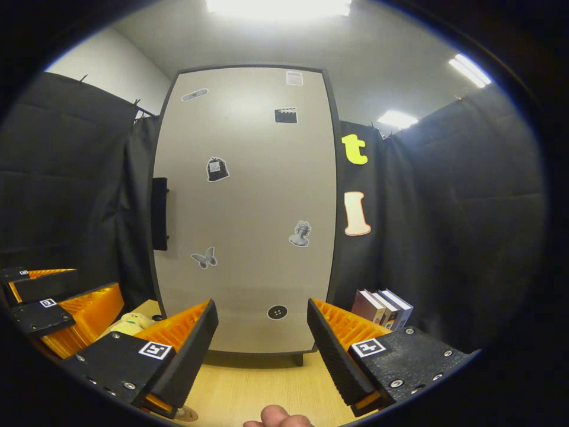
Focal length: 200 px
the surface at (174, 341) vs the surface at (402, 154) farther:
the surface at (402, 154)
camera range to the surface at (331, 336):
0.084 m
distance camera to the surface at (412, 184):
0.743 m
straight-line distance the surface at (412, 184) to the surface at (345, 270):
0.556 m
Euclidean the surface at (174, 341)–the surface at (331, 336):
0.089 m
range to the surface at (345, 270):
0.787 m
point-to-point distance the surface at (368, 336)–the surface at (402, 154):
1.000 m
